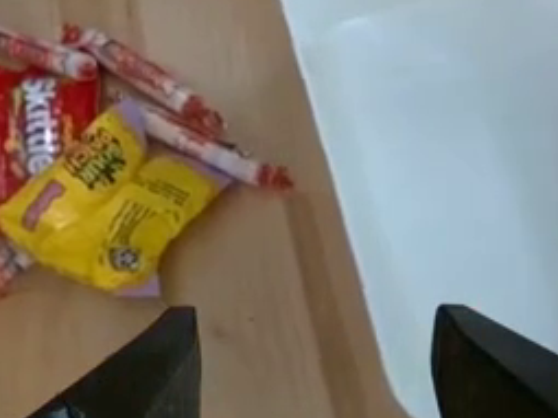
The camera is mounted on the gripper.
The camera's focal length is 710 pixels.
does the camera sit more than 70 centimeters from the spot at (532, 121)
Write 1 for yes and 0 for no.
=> 0
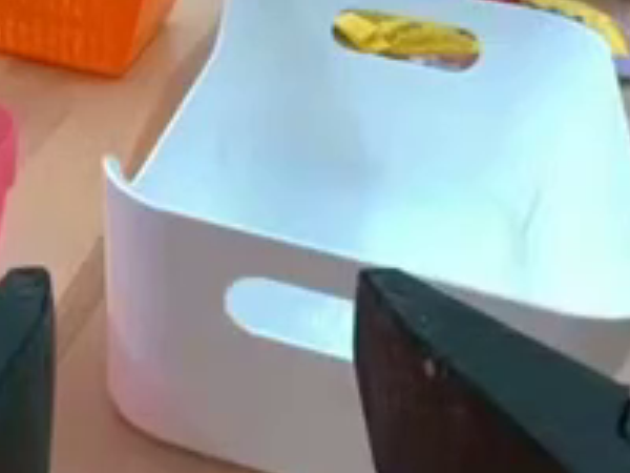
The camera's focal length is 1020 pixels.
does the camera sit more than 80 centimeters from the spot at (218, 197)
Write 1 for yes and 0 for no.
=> 0
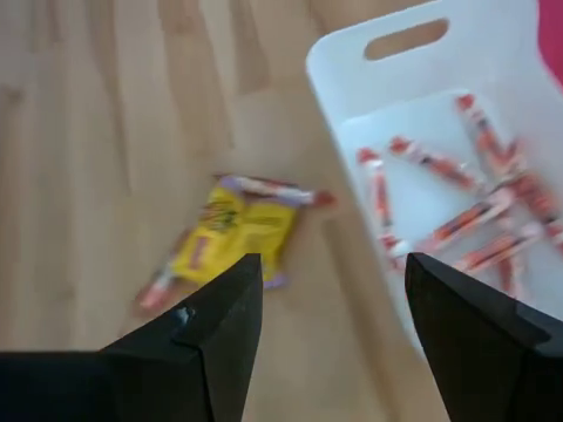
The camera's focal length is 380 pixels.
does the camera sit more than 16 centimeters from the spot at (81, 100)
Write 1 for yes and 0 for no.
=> 1
